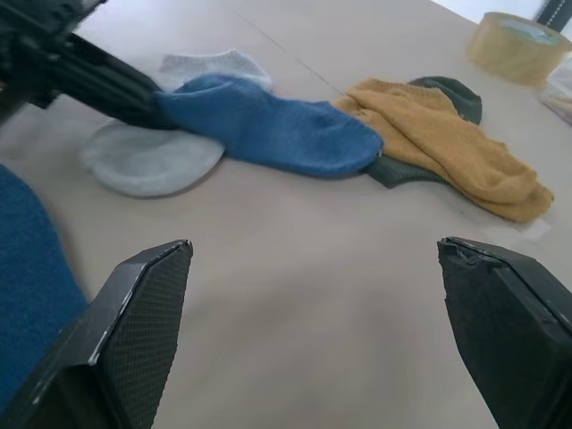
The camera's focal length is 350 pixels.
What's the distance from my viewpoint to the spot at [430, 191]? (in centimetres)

25

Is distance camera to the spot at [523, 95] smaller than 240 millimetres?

no

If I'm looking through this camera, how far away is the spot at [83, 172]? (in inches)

8

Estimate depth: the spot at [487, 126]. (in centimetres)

34

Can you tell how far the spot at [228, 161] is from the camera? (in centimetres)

24

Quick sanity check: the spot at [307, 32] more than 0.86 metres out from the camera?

no

